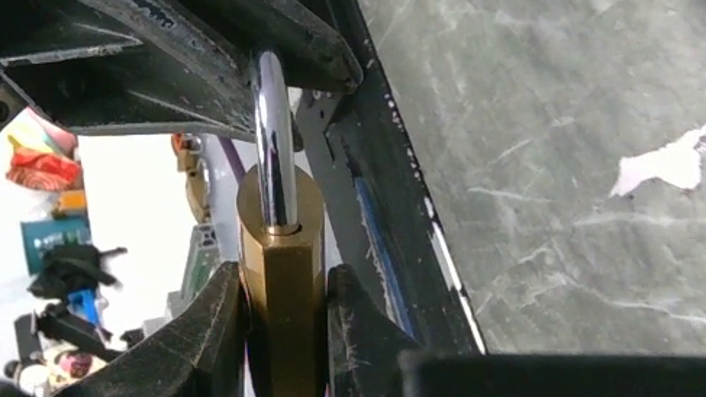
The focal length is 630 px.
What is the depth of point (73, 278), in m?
2.51
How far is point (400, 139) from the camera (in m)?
0.34
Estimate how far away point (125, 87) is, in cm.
15.5
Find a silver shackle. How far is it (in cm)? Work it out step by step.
Position in the image: (271, 110)
Opposite edges: (266, 50), (281, 234)
Size in the image = sqrt((281 - 266)^2 + (234 - 50)^2) = 185 px
Physical size ≈ 3.4 cm
Distance = focal length * physical size / size in the image = 630 * 3.4 / 185 = 11.6 cm
